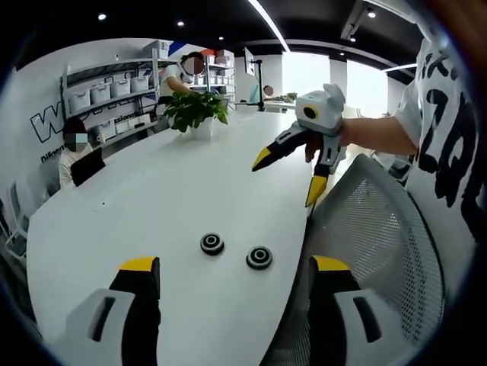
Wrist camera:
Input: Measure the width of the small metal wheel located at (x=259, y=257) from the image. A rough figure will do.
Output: 4 centimeters
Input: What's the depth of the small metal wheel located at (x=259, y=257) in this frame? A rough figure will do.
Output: 25 centimeters
